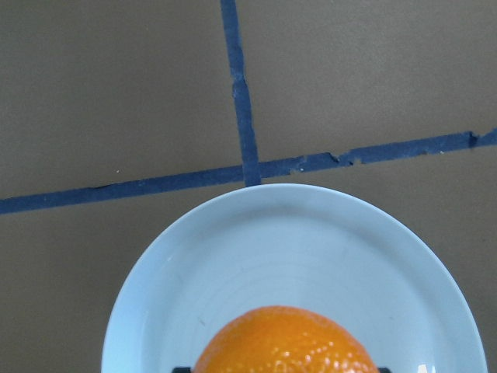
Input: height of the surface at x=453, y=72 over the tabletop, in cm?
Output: 0.0
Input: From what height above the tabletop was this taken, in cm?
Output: 21.6
